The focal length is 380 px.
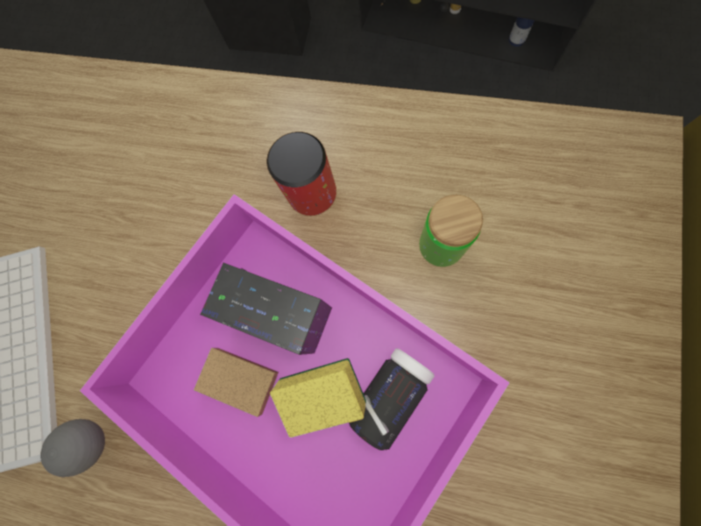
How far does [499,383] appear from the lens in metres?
0.420

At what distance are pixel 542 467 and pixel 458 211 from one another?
1.076 ft

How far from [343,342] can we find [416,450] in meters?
0.161

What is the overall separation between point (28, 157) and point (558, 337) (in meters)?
0.850

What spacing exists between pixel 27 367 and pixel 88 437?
0.152 metres

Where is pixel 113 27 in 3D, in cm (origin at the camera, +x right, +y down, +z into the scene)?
(-112.3, -111.5, 181.5)

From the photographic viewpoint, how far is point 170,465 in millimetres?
432

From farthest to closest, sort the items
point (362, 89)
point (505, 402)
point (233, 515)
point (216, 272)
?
point (362, 89)
point (216, 272)
point (505, 402)
point (233, 515)

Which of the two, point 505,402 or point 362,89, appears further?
point 362,89

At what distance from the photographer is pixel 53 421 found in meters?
0.523

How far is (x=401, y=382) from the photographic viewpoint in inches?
17.29

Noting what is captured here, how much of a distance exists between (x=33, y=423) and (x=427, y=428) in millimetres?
522

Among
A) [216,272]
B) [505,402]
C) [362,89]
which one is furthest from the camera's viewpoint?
[362,89]

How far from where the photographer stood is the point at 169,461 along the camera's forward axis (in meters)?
0.433

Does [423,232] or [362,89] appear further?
[362,89]

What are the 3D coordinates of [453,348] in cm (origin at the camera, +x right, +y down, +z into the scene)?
(11.6, 9.6, 43.2)

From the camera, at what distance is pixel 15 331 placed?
0.545 meters

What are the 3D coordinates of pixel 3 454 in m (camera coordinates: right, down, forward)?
(-0.463, 0.255, 0.511)

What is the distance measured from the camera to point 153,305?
47.4cm

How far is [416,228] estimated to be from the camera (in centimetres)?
54.3

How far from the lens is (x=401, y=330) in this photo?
1.679ft

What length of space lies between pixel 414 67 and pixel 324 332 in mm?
1476

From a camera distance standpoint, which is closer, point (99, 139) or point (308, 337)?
point (308, 337)
